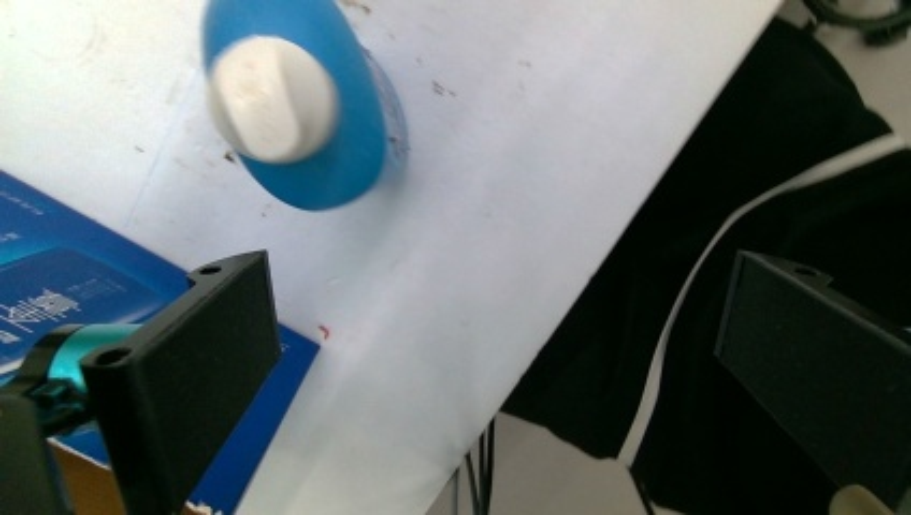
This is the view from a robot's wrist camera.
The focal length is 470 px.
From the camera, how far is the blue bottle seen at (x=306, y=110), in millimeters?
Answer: Approximately 118 mm.
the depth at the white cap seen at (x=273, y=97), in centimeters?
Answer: Approximately 11.4 cm.
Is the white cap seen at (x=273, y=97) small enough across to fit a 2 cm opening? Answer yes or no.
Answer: No.
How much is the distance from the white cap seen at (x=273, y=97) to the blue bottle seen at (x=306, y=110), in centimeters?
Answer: Approximately 0.8 cm.
